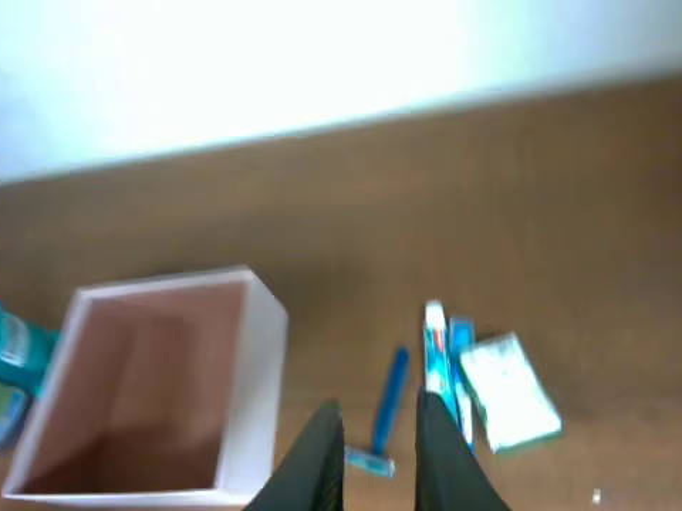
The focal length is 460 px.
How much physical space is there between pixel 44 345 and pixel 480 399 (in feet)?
1.487

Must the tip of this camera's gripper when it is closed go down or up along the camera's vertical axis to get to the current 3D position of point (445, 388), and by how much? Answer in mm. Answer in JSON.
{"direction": "down", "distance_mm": 83}

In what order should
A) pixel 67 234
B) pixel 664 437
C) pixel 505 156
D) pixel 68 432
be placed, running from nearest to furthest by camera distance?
pixel 664 437 → pixel 68 432 → pixel 505 156 → pixel 67 234

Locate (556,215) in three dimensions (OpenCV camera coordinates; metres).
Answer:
(0.231, -0.043, 0.484)

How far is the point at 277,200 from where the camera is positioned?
0.609 m

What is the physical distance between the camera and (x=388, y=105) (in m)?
0.629

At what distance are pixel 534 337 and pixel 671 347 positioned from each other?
111mm

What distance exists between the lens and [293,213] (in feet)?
1.928

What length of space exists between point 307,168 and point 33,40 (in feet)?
1.234

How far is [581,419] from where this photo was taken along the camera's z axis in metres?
0.372

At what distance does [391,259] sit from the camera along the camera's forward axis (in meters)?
0.510

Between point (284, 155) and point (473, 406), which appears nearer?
point (473, 406)

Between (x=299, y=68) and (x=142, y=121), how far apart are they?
0.259 m

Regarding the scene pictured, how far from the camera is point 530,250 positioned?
46.9cm

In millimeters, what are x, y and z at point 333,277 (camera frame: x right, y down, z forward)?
(-8, 25, 517)

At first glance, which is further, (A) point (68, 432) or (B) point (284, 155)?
(B) point (284, 155)

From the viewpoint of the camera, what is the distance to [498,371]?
384 mm

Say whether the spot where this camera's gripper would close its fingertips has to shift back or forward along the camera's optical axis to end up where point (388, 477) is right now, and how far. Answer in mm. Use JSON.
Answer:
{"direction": "back", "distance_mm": 33}

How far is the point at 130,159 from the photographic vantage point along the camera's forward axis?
74.7 centimetres

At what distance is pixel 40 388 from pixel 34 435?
0.119 meters

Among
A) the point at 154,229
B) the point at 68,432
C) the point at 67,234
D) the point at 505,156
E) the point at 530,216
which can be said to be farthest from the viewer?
the point at 67,234

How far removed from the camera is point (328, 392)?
44.5 cm

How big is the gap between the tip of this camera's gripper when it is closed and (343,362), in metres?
0.371

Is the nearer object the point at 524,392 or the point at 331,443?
the point at 331,443

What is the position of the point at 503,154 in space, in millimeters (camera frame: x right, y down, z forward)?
(197, -123, 549)

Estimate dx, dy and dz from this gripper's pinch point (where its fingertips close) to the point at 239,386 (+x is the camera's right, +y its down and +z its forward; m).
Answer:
(-0.087, 0.073, 0.286)

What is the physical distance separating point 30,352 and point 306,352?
0.285 metres
